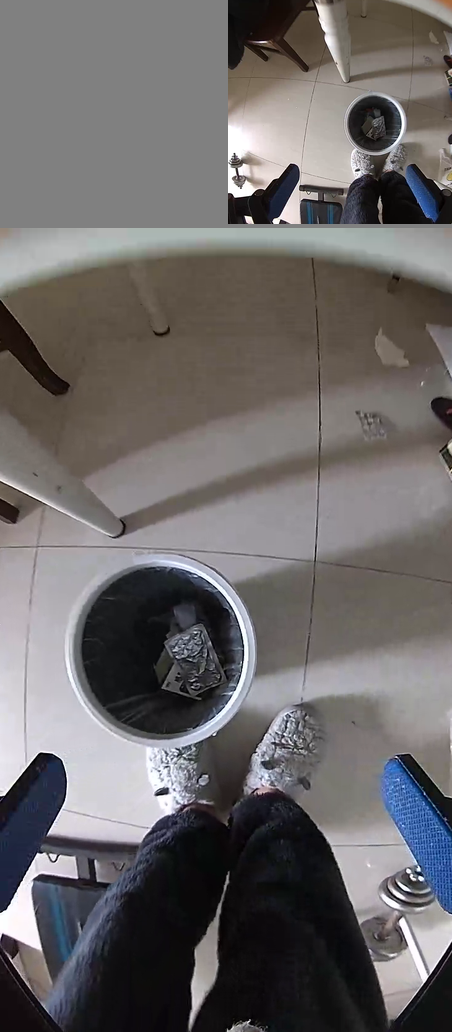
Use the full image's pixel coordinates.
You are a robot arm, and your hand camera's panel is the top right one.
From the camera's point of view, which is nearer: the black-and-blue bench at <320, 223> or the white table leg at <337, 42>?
the white table leg

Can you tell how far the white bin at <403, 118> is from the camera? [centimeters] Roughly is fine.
47 centimeters

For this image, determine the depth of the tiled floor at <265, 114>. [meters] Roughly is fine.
0.81 meters

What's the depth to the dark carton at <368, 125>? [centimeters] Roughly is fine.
62 centimeters

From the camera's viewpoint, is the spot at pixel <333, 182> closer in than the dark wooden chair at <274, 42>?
no

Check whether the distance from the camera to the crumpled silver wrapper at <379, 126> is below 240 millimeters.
no

